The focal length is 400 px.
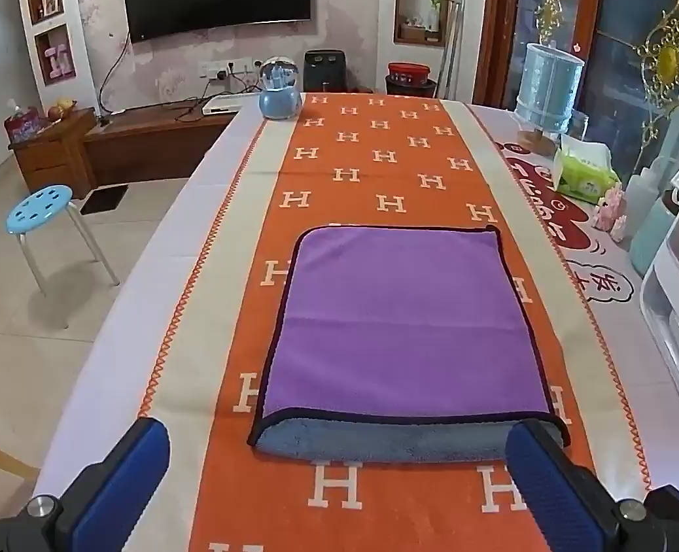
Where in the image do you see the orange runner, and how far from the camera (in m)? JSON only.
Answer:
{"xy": [374, 526], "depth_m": 0.280}

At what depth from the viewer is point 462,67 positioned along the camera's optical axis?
1872mm

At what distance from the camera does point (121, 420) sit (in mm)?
341

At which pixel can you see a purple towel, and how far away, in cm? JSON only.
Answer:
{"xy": [404, 326], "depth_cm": 43.7}

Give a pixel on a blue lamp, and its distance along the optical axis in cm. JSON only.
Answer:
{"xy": [547, 90], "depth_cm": 72.3}

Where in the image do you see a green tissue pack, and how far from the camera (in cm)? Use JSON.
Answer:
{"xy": [585, 171], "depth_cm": 65.3}

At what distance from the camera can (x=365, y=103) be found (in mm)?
1005

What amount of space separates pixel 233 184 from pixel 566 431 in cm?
61.9

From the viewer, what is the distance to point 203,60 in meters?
2.095

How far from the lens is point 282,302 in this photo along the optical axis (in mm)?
462

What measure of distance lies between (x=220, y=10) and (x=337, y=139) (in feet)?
5.669

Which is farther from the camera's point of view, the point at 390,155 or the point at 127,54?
the point at 127,54

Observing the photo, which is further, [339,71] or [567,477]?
[339,71]

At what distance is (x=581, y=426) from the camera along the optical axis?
1.118 ft

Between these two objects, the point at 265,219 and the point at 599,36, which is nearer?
the point at 265,219

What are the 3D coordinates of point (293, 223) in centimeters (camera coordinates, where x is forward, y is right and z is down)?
(58.5, -6.7, -7.8)

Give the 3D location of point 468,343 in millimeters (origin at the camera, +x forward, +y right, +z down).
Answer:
(419, 141, 72)

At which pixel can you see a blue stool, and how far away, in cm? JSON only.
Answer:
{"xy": [41, 208], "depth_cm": 119.5}

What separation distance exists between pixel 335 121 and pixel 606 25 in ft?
2.448

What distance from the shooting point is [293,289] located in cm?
47.5

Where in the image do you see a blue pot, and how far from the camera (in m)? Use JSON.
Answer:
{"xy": [280, 97], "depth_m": 0.875}

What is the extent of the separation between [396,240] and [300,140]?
0.387m

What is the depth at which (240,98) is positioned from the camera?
6.944ft
